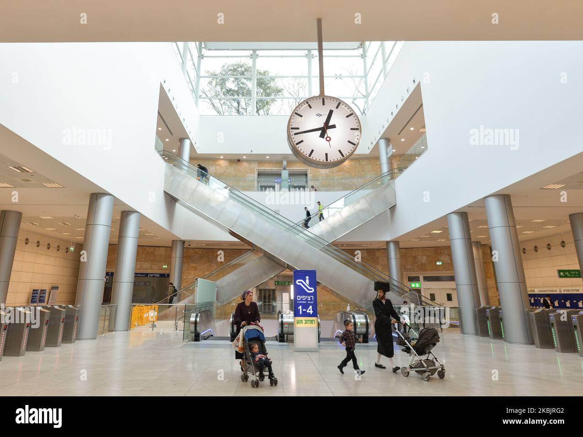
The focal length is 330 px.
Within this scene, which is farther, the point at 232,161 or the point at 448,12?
the point at 232,161

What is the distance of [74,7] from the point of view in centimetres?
419

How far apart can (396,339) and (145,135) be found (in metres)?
14.3

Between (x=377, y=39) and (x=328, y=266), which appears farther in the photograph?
(x=328, y=266)

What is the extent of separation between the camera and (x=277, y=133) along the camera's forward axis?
88.9 feet

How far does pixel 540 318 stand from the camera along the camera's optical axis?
10.6 metres

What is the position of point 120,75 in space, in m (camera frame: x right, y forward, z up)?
(-6.94, 13.23, 5.81)

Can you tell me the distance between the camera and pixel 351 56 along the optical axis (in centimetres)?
3111

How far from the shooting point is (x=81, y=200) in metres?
14.2

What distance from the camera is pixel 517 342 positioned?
11195 millimetres

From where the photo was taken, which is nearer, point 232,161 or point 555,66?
point 555,66

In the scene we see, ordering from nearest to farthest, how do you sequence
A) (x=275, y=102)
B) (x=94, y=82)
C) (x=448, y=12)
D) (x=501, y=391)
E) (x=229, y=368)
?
(x=448, y=12), (x=501, y=391), (x=229, y=368), (x=94, y=82), (x=275, y=102)

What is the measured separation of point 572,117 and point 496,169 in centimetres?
307

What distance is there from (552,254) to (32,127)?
28.5 metres

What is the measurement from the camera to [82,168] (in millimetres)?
10785

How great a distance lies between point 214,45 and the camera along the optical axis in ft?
99.7

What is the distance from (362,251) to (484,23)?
24.2m

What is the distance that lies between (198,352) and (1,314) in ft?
15.6

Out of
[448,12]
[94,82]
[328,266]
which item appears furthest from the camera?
[328,266]

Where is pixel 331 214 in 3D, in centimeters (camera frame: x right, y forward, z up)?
(246, 2026, 27)

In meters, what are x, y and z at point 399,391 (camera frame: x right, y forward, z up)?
(1.77, 5.38, -2.83)

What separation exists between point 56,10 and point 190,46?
26.3 m
